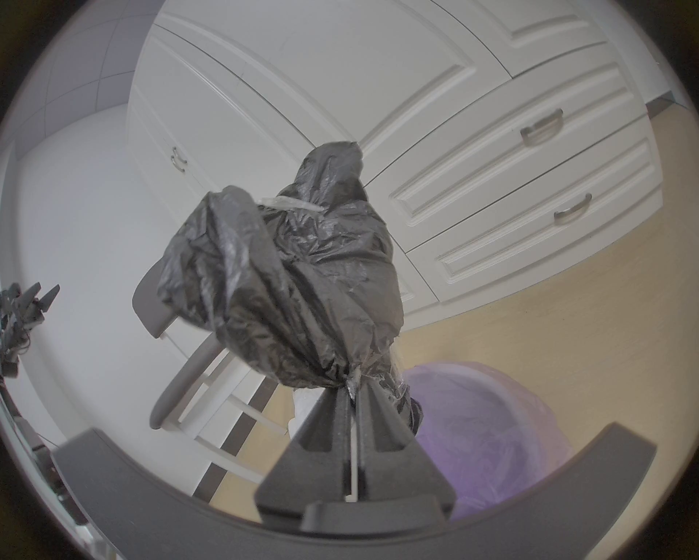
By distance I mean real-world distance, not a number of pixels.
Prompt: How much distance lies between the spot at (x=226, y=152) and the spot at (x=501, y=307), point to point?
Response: About 34.9 in.

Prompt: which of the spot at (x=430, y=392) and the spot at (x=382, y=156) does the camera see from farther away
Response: The spot at (x=382, y=156).

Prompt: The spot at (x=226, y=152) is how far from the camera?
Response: About 16.7 in.

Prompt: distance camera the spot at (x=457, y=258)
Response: About 16.1 in.

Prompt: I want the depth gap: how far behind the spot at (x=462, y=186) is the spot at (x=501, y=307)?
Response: About 4.1 in.

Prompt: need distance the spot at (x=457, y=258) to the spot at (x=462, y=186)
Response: About 6.5 in.

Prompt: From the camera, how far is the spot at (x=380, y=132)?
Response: About 12.1 in.

